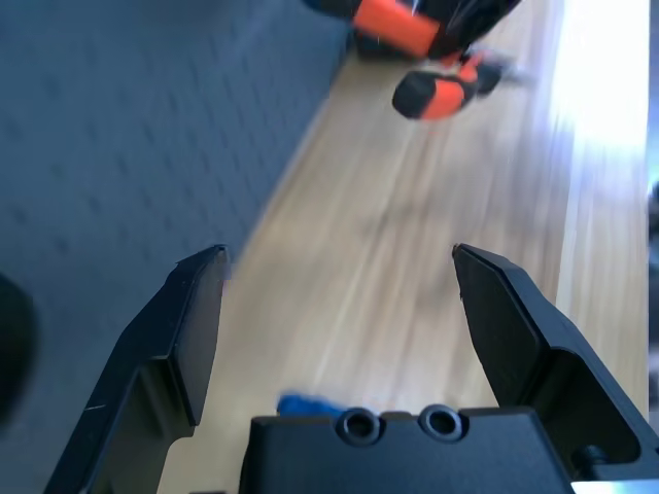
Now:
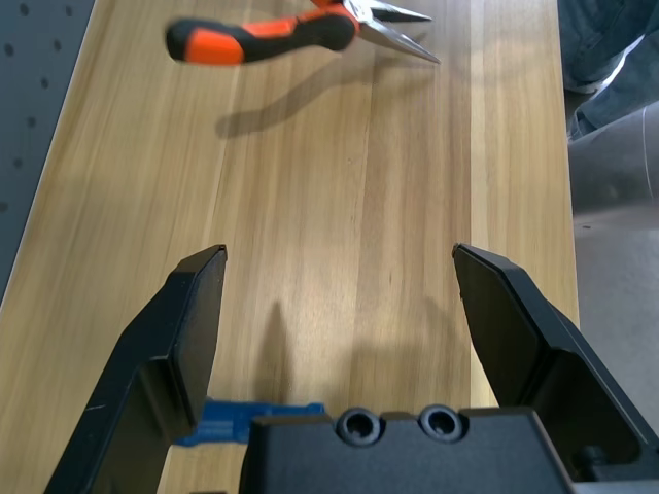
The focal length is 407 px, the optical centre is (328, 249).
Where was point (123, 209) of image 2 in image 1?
[298, 269]
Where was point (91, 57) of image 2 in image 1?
[299, 170]
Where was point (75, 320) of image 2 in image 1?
[251, 336]
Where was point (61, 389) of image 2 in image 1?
[231, 381]
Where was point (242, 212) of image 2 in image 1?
[380, 286]
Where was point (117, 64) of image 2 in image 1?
[315, 176]
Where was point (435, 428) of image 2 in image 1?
on the gripper
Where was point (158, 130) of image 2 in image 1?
[332, 221]
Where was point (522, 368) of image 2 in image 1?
on the gripper
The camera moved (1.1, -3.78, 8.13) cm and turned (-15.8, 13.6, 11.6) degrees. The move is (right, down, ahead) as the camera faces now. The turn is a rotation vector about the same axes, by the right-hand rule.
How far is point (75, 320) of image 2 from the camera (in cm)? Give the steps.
Match in image 1: (251, 336)
Lens distortion: small
Corrected for the turn = (251, 336) rotated by (15.8, -13.6, -11.6) degrees = (157, 249)
Parallax in x = 157 - 75 = 82 px
Pixels from centre = 157 - 328 = -171 px
Depth = (focal length * move right - pixels from centre * move ahead) / parallax = (407 * 1.1 - (-171) * 8.13) / 82 = (447.7 - (-1390.23)) / 82 = 1837.93 / 82 = 22.4 cm
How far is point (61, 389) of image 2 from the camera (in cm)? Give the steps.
Match in image 1: (231, 381)
Lens distortion: small
Corrected for the turn = (231, 381) rotated by (15.8, -13.6, -11.6) degrees = (149, 297)
Parallax in y = 297 - 389 = -92 px
Pixels from centre = 297 - 249 = 48 px
Depth = (focal length * move down - pixels from centre * move ahead) / parallax = (407 * (-3.78) - 48 * 8.13) / (-92) = (-1538.46 - 390.24) / (-92) = -1928.7 / (-92) = 21.0 cm
